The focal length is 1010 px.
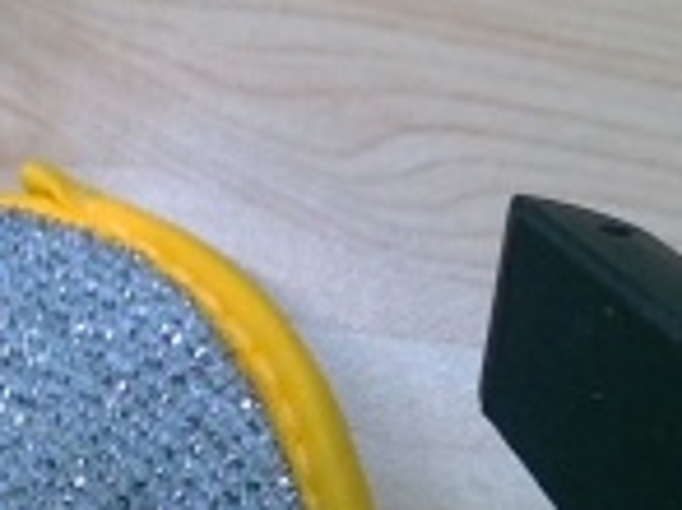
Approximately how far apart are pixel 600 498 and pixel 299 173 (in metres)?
0.09

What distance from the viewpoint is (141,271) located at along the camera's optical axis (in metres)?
0.14

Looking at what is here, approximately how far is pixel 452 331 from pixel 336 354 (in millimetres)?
18

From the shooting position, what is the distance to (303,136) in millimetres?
177

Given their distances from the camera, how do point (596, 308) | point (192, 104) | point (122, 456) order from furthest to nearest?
point (192, 104)
point (122, 456)
point (596, 308)

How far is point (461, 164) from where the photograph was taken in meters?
0.17

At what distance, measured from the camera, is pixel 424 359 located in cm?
15.8

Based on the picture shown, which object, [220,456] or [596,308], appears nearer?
[596,308]

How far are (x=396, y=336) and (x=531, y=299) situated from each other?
0.196 ft

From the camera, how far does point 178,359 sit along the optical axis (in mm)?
127

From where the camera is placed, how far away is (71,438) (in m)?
0.12

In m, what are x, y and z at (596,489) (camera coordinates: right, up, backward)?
(0.020, -0.020, -0.092)

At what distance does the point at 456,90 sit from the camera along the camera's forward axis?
0.593 feet

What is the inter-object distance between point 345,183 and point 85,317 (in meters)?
0.06

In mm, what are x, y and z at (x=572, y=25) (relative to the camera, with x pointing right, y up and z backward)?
(38, 40, -187)

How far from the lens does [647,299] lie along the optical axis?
0.283ft

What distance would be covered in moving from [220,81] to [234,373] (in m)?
0.07

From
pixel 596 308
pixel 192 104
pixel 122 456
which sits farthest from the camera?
pixel 192 104

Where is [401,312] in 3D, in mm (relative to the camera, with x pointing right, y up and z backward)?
(8, -9, -162)

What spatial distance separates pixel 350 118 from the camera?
0.586 feet

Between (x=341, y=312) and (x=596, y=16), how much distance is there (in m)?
0.07

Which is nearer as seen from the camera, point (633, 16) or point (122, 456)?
point (122, 456)
